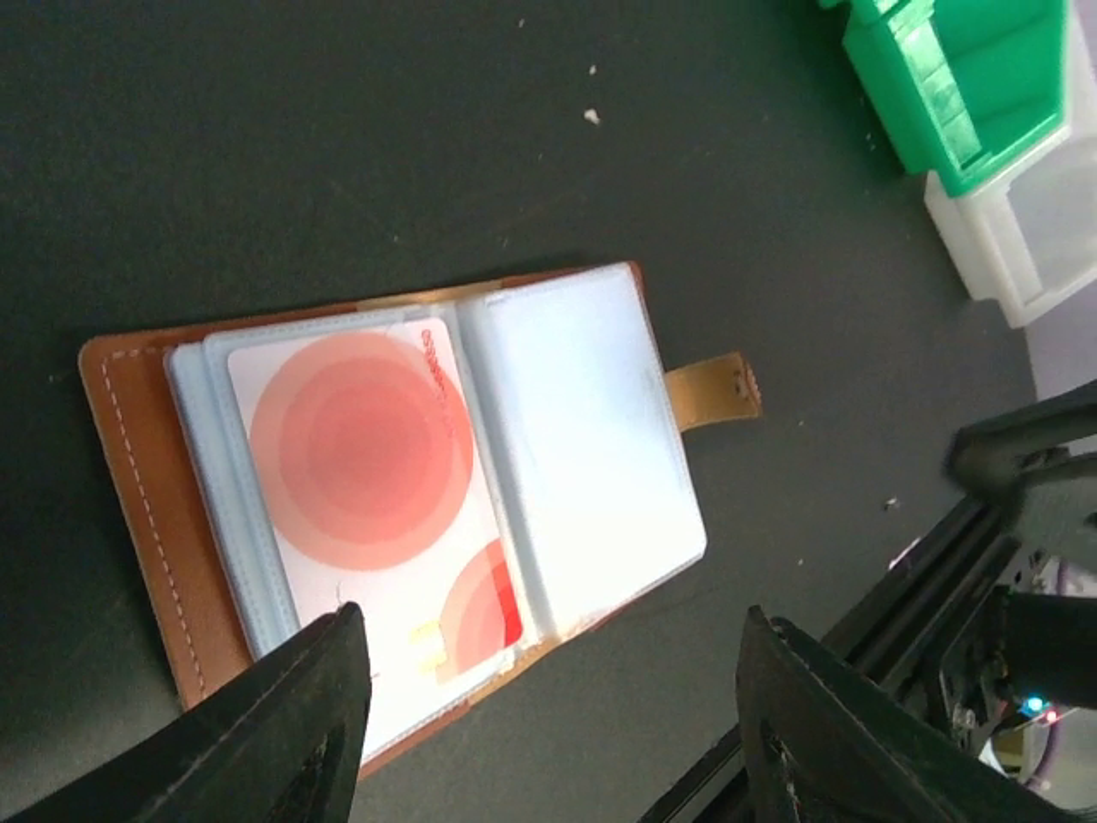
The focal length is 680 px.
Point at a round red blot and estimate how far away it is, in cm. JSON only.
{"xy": [360, 432], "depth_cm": 15.0}
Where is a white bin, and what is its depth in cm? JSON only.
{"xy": [1019, 235], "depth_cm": 40.3}
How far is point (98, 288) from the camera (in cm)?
12.8
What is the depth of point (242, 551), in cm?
13.2
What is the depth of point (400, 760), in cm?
15.9
